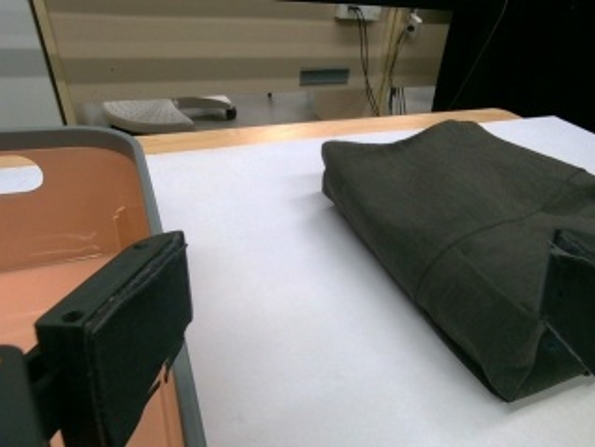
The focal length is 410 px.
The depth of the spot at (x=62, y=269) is 26.8 cm.
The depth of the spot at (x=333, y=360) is 22.3 cm.
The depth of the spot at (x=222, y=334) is 23.4 cm.
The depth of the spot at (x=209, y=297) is 25.8 cm.
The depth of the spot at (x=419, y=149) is 31.9 cm.
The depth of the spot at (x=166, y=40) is 129.9 cm.
